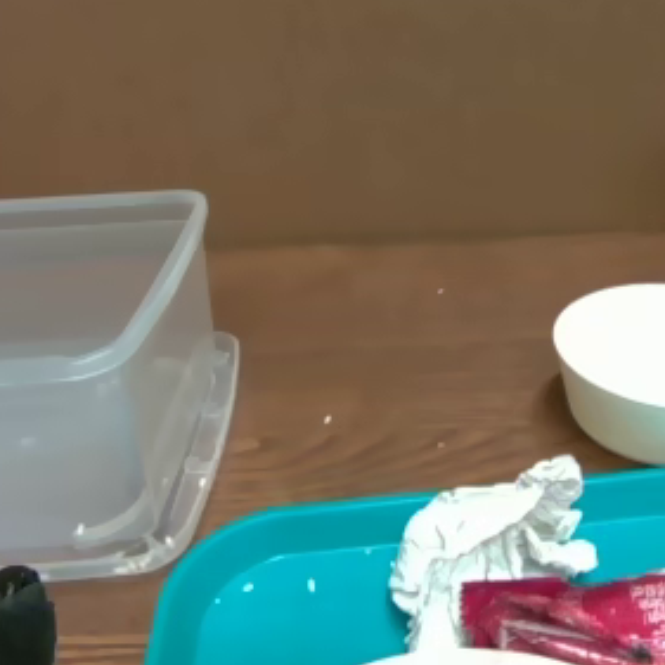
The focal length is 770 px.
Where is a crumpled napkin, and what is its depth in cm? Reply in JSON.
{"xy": [491, 538], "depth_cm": 28.7}
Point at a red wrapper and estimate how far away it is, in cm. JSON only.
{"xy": [633, 616], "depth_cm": 27.6}
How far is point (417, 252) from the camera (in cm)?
59.9
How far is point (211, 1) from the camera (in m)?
0.529
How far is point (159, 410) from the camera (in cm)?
33.3
